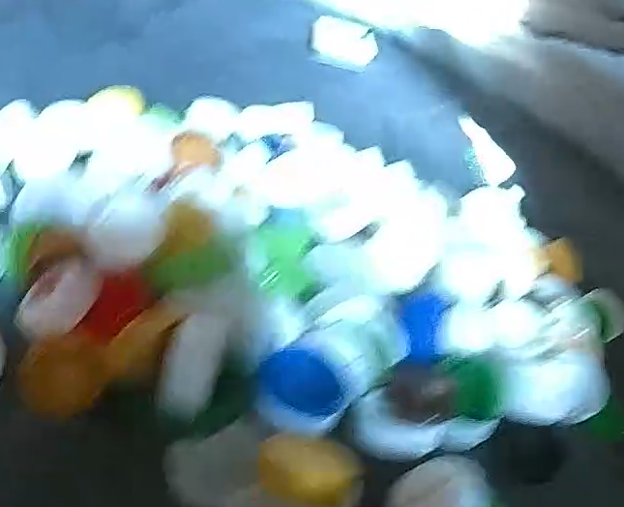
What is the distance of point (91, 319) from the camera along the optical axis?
201 millimetres

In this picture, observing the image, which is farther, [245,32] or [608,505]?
[245,32]

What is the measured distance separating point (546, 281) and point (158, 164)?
0.725ft

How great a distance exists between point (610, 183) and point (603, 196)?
0.054 meters

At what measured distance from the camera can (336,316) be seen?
0.224 meters

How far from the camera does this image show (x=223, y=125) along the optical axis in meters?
0.357

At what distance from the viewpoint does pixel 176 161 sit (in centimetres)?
29.2

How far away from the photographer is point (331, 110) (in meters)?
0.454

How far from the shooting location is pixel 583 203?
1.567 ft

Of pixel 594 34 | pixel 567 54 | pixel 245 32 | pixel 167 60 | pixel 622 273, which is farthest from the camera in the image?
pixel 594 34

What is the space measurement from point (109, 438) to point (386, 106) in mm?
382

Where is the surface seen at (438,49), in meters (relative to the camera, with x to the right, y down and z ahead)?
(0.141, -0.236, 0.640)

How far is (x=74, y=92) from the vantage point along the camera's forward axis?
37.6 cm

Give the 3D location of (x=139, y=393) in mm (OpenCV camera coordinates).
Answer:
(-58, 45, 189)

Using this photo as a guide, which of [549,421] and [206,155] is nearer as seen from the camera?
[549,421]

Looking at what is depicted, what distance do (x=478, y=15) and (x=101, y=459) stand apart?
696 mm

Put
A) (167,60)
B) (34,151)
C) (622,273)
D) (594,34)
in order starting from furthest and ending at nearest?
(594,34), (167,60), (622,273), (34,151)

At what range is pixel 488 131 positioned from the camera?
20.71 inches

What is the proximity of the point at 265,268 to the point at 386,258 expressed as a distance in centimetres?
5.4

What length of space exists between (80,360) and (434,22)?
59.7 cm

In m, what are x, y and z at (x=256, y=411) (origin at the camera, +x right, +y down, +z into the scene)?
(-0.019, 0.053, 0.195)

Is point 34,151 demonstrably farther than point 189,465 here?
Yes

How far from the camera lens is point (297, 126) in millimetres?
393
